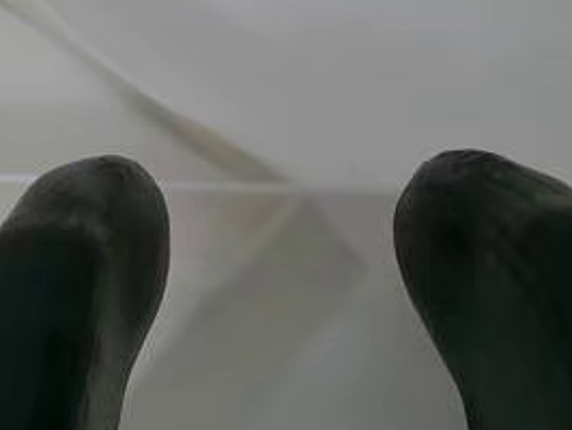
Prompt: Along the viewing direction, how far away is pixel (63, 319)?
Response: About 67 mm

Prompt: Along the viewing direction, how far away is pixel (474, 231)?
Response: About 85 mm

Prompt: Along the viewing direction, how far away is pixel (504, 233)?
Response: About 81 mm

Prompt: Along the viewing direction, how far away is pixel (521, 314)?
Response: About 74 mm

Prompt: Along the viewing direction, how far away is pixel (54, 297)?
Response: About 68 mm

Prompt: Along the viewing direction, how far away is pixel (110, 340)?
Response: About 72 mm

